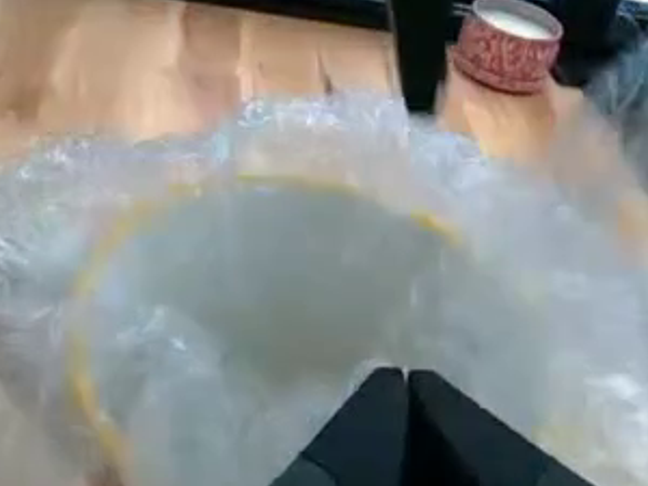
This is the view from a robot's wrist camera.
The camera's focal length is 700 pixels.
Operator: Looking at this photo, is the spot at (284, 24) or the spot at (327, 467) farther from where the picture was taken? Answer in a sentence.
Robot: My answer is the spot at (284, 24).
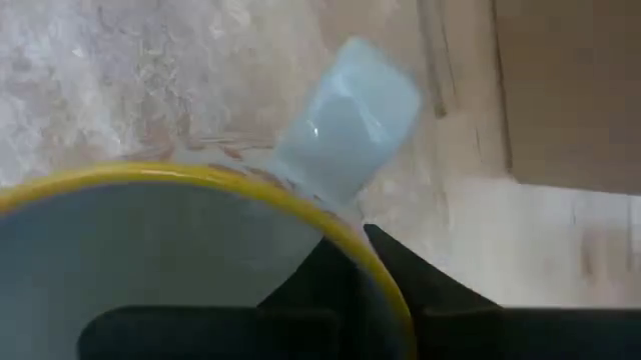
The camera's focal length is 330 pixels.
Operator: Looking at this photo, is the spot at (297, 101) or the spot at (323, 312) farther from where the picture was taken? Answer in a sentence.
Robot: My answer is the spot at (297, 101).
